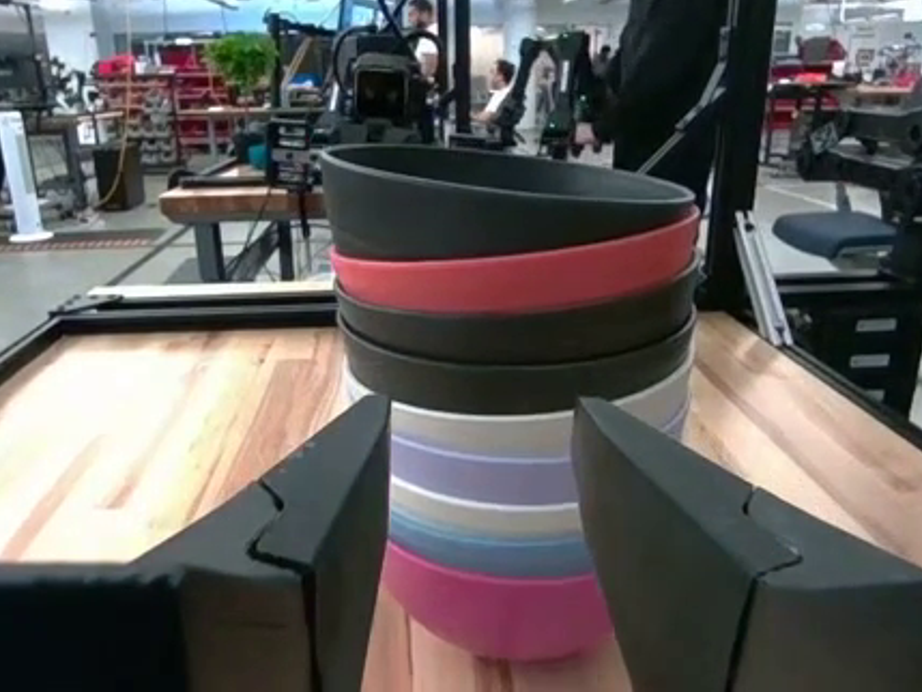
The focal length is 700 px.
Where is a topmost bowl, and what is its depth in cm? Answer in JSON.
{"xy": [422, 200], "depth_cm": 22.7}
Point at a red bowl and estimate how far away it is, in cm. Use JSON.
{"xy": [570, 276], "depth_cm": 22.7}
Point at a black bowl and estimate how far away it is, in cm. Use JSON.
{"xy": [581, 334], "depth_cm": 23.6}
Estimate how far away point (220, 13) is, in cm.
544.8
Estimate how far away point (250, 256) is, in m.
2.35
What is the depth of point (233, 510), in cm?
7.0
